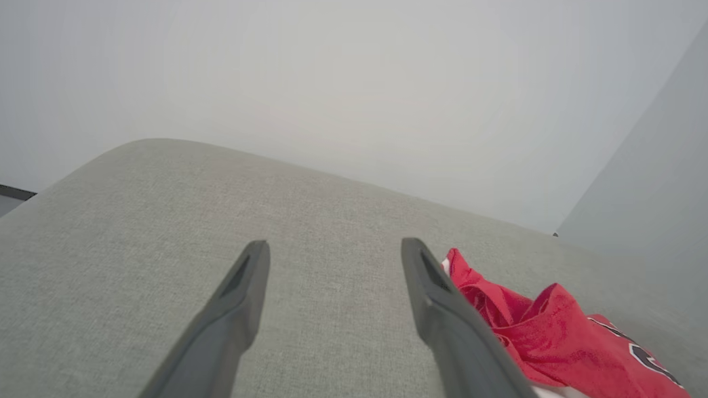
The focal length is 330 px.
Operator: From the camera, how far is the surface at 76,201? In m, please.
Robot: approx. 0.32 m
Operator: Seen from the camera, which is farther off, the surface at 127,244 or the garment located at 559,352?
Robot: the surface at 127,244
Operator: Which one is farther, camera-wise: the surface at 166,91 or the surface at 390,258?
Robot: the surface at 166,91
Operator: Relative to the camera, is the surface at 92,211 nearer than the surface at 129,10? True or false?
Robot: true
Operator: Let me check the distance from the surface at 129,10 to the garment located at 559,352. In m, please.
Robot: approx. 0.81 m
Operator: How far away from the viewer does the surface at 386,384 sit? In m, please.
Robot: approx. 0.24 m
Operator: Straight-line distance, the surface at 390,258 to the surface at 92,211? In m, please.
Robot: approx. 0.30 m
